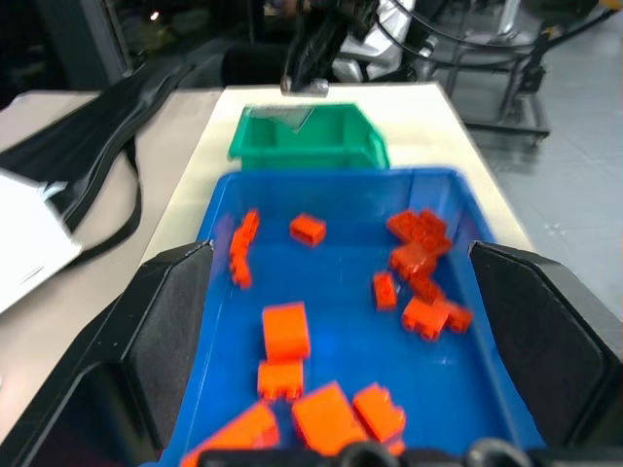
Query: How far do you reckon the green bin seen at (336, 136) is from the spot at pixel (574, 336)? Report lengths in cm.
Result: About 42.5 cm, straight-line.
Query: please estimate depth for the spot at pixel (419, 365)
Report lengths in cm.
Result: I'd say 26.9 cm.
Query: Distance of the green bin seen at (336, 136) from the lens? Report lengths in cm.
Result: I'd say 46.6 cm.
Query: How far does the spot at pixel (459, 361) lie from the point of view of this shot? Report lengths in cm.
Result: The depth is 27.0 cm.
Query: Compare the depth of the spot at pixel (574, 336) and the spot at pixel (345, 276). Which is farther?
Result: The spot at pixel (345, 276) sits farther back.
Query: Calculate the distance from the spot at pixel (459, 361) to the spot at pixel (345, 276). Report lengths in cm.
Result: ~11.2 cm
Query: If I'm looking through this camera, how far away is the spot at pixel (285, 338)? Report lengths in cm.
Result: Close to 25.9 cm.
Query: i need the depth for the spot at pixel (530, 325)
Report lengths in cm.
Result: I'd say 7.5 cm.
